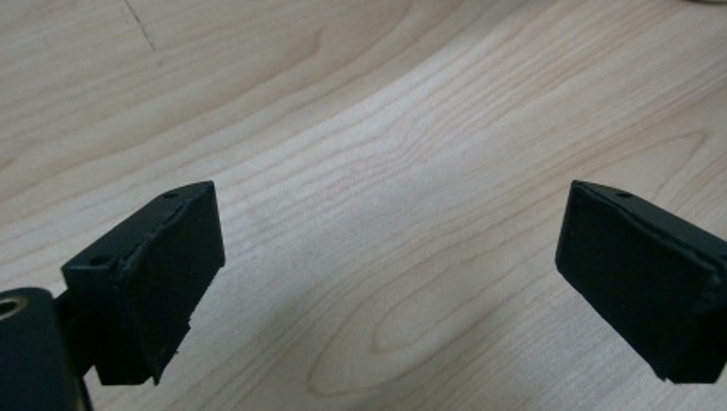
[request] Tell me the distance from the viewpoint to the surface at (355, 142). [inches] Roughly is fine.
[reply] 6
[request] how far between the surface at (191, 96) and the surface at (309, 240)
[inches] Roughly is fine.
[reply] 3
[request] Between the surface at (191, 96) and the surface at (309, 240), which is at greater depth?
[reply] surface at (191, 96)
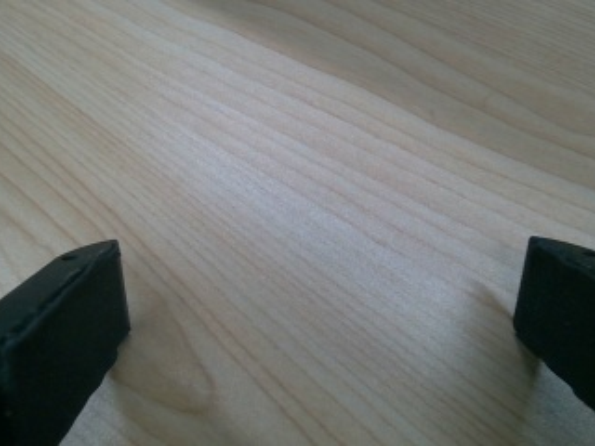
[request] Tell me the distance from the viewpoint to the surface at (441, 218). [inches] Roughly is fine.
[reply] 4
[request] how far between the surface at (441, 218) and the surface at (106, 142)
[inches] Roughly is fine.
[reply] 4
[request] Between the surface at (279, 49) and the surface at (125, 216), which is at greater depth?
[reply] surface at (279, 49)
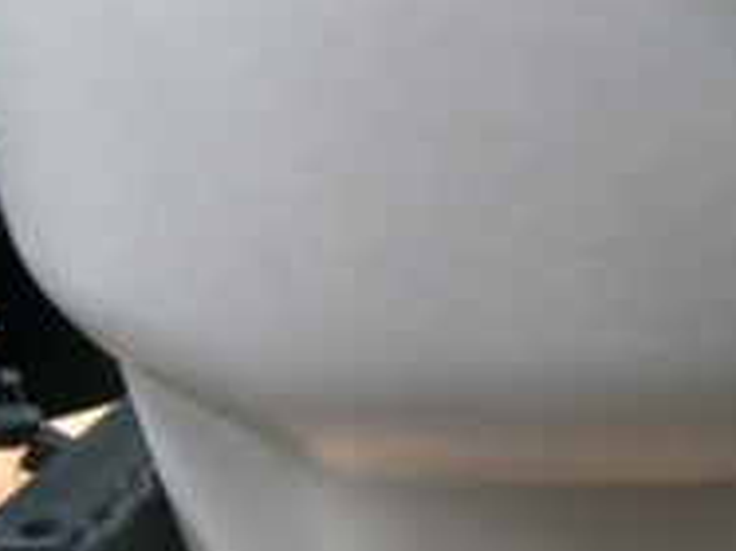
[request] how far between the surface at (159, 17) and the surface at (572, 242)
[inches] Roughly is fine.
[reply] 1
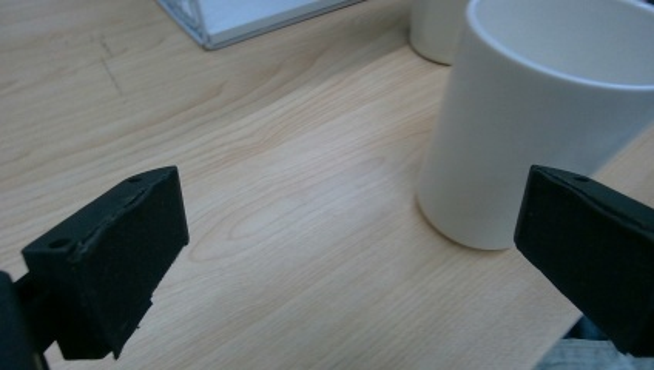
[request] how far between the surface at (568, 14) and the surface at (176, 47)
[inches] Roughly is fine.
[reply] 11
